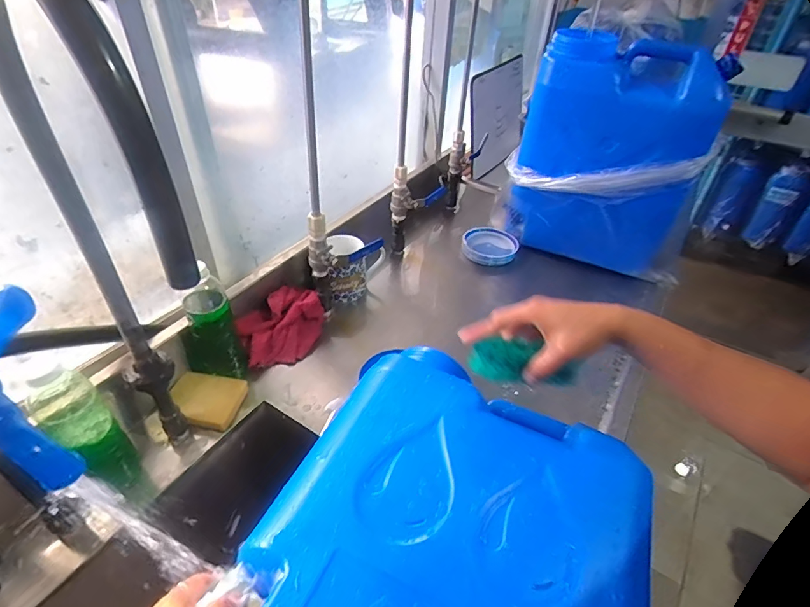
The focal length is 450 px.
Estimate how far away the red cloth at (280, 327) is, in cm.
76.6
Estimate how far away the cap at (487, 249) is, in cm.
101.3
